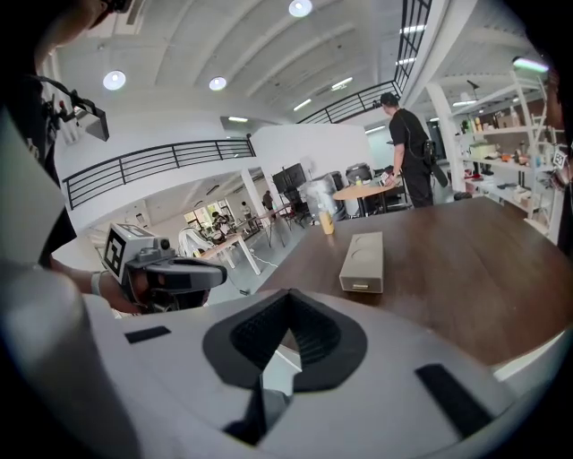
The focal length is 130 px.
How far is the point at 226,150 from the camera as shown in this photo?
4209 millimetres

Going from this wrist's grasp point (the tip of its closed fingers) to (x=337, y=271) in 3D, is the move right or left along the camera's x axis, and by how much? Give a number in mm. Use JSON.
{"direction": "right", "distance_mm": 197}

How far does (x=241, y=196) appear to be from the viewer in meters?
6.862

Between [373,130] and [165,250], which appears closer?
[165,250]

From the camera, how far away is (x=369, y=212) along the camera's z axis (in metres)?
2.471

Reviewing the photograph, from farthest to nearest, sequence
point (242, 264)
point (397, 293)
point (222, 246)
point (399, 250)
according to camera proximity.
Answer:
point (242, 264) > point (222, 246) > point (399, 250) > point (397, 293)

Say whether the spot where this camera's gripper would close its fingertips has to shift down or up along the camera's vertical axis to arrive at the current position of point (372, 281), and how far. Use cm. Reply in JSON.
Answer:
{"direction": "down", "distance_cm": 9.9}

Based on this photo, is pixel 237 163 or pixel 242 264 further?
pixel 237 163

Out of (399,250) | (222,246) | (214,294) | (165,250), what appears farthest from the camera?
(214,294)

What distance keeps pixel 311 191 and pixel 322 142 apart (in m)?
1.841

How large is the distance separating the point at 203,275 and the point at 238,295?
1.973 meters

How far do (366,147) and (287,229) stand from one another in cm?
314.4

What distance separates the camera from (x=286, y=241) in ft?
10.140

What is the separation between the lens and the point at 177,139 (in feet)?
9.889

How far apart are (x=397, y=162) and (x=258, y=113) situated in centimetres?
672.4

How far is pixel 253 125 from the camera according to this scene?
5762mm

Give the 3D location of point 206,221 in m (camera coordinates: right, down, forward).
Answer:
(-4.613, -0.183, 6.981)

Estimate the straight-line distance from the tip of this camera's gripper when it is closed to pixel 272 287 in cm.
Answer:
48.2

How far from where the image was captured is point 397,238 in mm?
482

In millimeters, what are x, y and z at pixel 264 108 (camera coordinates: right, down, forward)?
(-1175, -5930, 5532)

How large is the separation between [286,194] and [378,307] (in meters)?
4.126

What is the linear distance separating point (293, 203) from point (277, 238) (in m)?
1.067

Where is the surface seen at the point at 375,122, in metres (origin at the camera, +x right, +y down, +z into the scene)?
(2.950, -3.453, 3.408)

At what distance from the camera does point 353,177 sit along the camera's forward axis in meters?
2.567

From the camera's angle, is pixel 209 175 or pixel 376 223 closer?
pixel 376 223

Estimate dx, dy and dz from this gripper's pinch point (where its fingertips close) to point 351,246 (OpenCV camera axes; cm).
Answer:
(24.5, 2.9, 36.7)

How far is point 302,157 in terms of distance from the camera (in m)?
4.052
